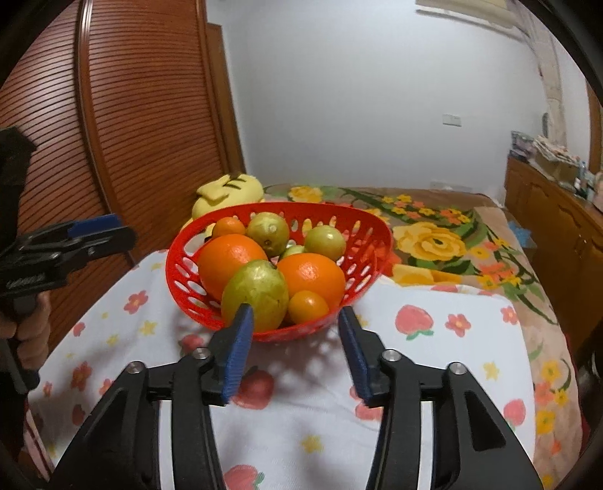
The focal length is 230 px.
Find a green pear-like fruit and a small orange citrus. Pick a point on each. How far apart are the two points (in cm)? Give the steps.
Green pear-like fruit: at (256, 292), depth ~ 16.8 cm
Small orange citrus: at (307, 307), depth ~ 18.6 cm
Offset in the image plane ~ 4.2 cm
Depth offset = 18.6 - 16.8 = 1.8 cm
Distance = sqrt(offset in the image plane**2 + depth offset**2) = sqrt(4.2**2 + 1.8**2) = 4.6 cm
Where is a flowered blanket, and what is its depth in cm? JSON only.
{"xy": [433, 241], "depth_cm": 79.7}
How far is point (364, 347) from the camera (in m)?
0.081
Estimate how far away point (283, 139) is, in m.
1.965
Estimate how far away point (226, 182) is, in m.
1.056
